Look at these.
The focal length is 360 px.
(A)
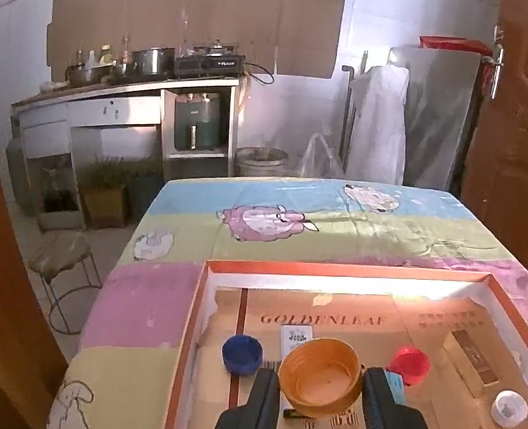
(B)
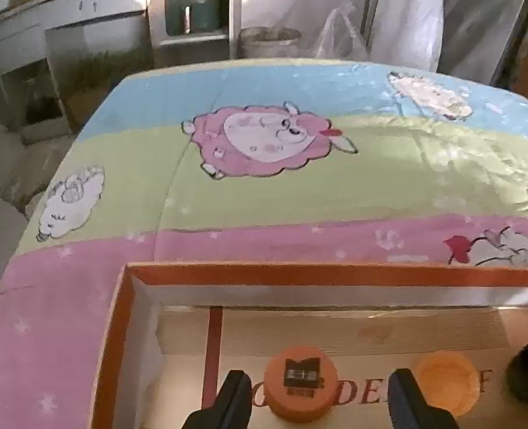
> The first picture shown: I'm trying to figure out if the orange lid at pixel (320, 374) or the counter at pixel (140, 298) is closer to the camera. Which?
orange lid
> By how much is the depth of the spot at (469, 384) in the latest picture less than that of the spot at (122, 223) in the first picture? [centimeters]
169.8
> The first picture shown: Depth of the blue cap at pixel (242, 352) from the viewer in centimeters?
24.7
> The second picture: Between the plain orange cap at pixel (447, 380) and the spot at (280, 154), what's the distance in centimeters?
18.4
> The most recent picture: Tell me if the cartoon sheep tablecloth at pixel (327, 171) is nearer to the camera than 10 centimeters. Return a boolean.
false
